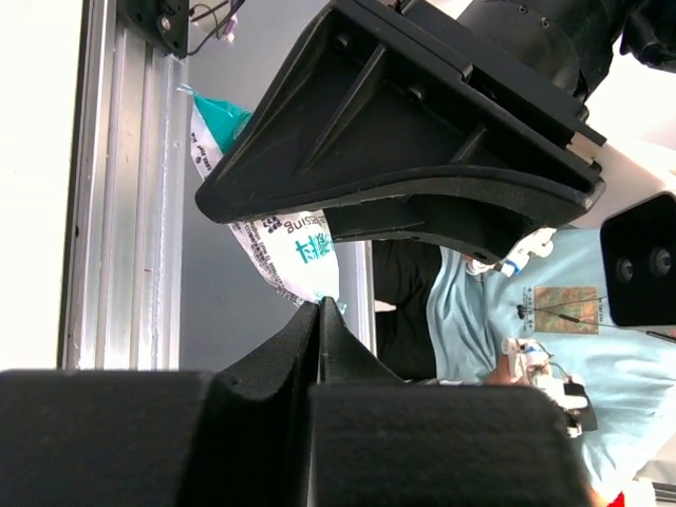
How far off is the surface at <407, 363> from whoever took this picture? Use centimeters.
The surface at <407, 363> sits about 101.1 centimeters away.

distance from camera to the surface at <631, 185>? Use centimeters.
13.9 centimeters.

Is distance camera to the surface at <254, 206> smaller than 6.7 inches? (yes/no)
yes

